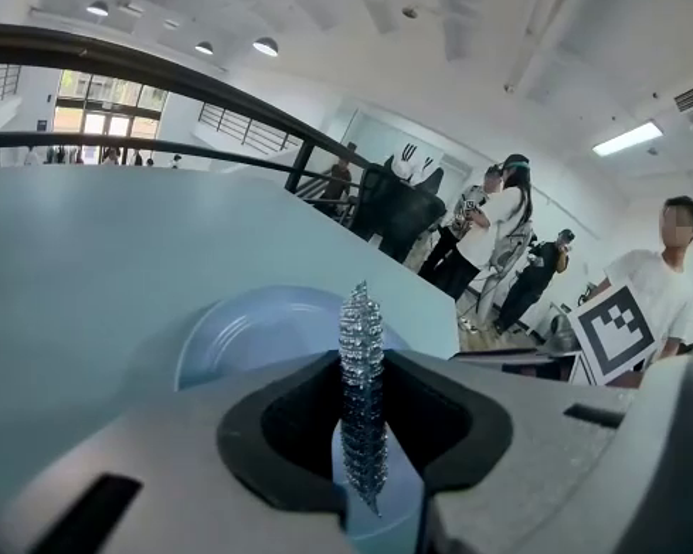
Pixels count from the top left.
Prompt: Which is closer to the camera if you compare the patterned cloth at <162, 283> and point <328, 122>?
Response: I can't answer that: there isn't a patterned cloth in the photo.

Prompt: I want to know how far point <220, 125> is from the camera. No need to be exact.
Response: 462 cm

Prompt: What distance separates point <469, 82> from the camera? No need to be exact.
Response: 249 cm

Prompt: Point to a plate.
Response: <254, 326>

